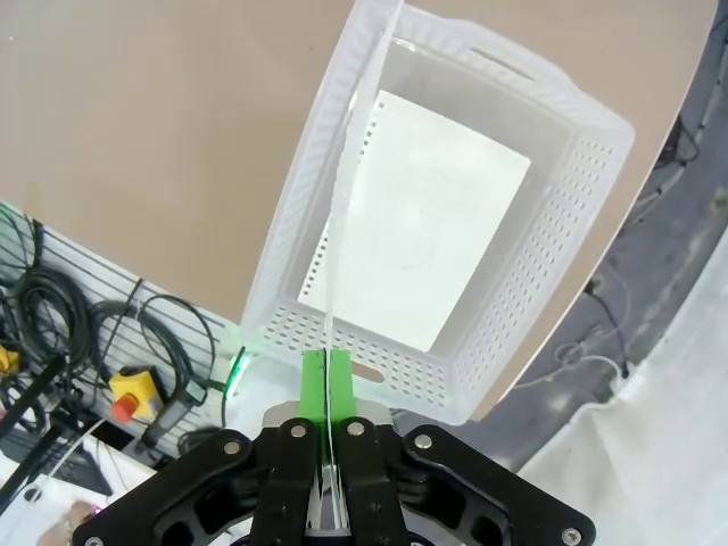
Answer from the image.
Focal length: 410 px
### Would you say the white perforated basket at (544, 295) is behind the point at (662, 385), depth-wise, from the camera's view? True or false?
false

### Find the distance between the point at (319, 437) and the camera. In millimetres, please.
104

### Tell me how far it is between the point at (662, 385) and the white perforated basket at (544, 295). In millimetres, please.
1281

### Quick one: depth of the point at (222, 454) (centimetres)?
9.3

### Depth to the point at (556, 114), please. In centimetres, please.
29.7

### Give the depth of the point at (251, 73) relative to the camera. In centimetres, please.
31.6

